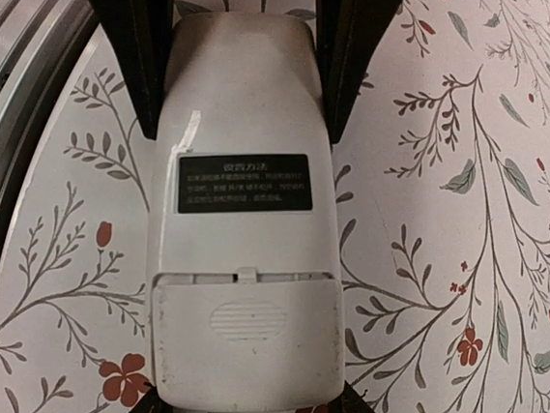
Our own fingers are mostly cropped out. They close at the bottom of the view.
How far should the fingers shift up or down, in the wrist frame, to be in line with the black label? 6.0 cm up.
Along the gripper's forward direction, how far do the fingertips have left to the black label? 2.3 cm.
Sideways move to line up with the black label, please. 0.7 cm to the left.
